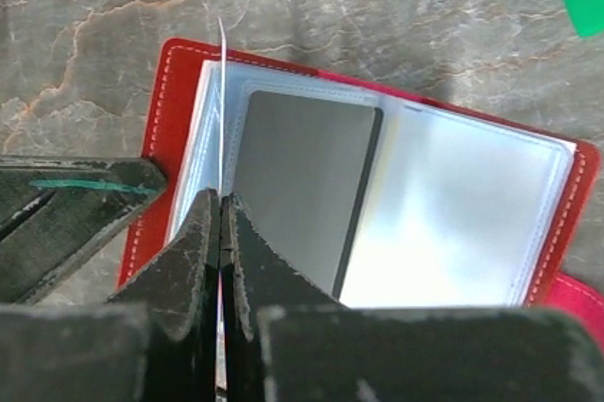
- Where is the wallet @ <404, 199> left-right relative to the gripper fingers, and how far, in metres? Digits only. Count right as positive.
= +0.063
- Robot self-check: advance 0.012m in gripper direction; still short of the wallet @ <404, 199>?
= Yes.
